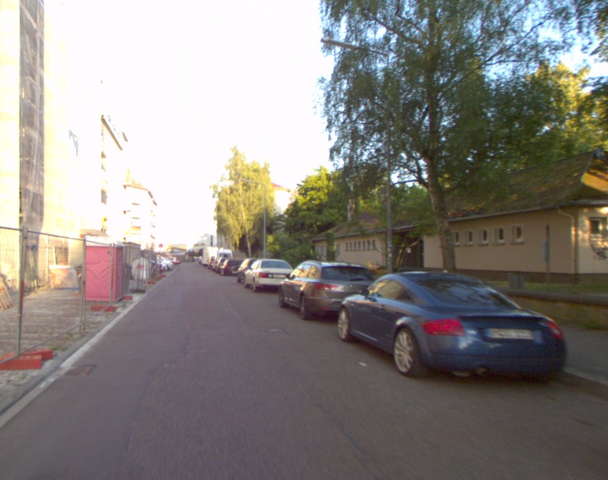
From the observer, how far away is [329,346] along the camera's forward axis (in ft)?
28.7

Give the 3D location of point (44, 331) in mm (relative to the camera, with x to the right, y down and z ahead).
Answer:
(-5835, 2053, 9158)

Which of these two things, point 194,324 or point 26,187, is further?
point 26,187

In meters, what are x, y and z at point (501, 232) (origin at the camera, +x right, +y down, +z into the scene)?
(8.99, -0.26, 25.83)

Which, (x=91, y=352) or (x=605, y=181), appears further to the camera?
(x=605, y=181)

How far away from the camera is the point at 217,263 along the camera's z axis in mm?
47759

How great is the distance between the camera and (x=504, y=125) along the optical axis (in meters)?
14.7

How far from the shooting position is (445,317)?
6.24m

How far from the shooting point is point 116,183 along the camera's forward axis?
5072cm

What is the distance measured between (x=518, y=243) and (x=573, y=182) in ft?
10.5

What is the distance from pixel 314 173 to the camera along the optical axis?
6688 cm

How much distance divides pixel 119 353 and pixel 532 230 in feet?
67.4

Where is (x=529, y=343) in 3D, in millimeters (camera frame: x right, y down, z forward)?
(2345, 1164, 5905)

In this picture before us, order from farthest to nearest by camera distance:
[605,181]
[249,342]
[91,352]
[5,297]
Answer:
1. [605,181]
2. [5,297]
3. [249,342]
4. [91,352]

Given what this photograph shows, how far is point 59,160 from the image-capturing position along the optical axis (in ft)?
76.3

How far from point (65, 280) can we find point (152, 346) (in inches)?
529

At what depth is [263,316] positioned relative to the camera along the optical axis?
1263 centimetres

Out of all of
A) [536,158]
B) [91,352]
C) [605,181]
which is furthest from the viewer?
[605,181]

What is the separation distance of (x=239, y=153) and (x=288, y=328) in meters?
54.3

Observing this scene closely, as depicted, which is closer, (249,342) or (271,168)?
(249,342)

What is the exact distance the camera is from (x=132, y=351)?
769cm

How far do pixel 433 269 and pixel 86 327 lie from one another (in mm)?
24882

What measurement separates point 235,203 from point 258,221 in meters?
3.92
